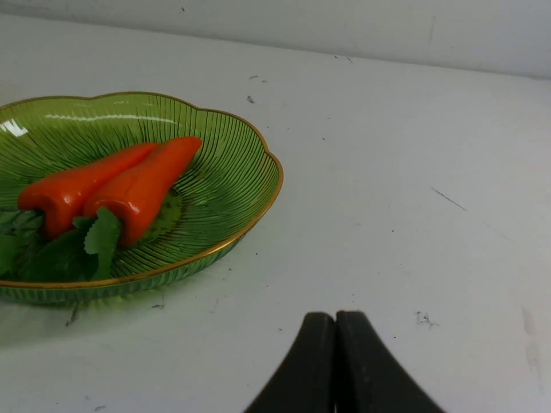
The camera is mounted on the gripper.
Estimate depth: pixel (15, 186). [centimetres] 40.2
What's the z-distance of pixel (174, 175) from the camera? [centimetres] 39.7
Tell me how far into the scene pixel (62, 211) sits, measured from the camera. [centimetres] 33.1
